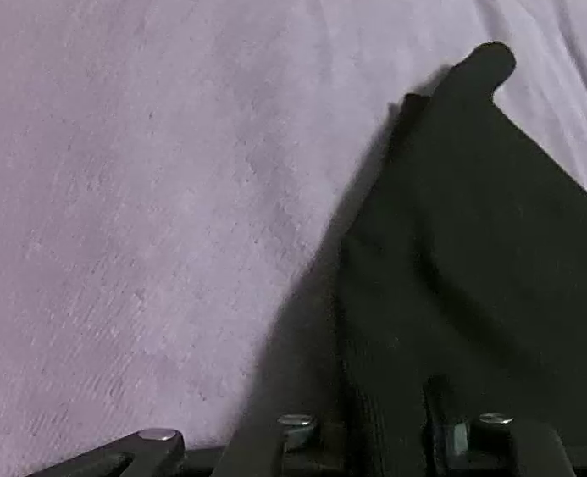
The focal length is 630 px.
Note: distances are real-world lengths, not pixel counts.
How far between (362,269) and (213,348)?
0.156ft

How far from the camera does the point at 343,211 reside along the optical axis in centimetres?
18.3

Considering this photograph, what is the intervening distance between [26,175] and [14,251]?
0.018 meters

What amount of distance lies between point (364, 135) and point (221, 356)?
3.78 inches

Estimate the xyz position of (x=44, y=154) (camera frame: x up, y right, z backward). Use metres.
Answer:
(0.018, -0.056, -0.133)

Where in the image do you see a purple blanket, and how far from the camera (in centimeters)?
(4, 58), 13.4 centimeters

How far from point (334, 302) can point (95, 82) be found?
0.268ft

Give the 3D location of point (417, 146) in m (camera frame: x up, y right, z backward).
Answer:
(0.030, 0.040, -0.201)

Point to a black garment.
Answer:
(496, 252)

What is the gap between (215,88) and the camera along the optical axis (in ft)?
0.572

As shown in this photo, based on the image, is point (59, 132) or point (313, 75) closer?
point (59, 132)

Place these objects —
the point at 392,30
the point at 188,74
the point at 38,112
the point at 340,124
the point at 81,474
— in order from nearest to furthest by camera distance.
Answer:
1. the point at 81,474
2. the point at 38,112
3. the point at 188,74
4. the point at 340,124
5. the point at 392,30

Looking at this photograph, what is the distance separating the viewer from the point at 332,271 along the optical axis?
171mm

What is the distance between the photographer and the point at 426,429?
139mm

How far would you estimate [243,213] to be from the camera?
16.2cm

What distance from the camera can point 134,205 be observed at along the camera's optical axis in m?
0.143

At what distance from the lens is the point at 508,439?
0.305 ft

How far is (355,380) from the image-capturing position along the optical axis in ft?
0.470

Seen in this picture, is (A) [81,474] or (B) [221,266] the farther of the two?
(B) [221,266]
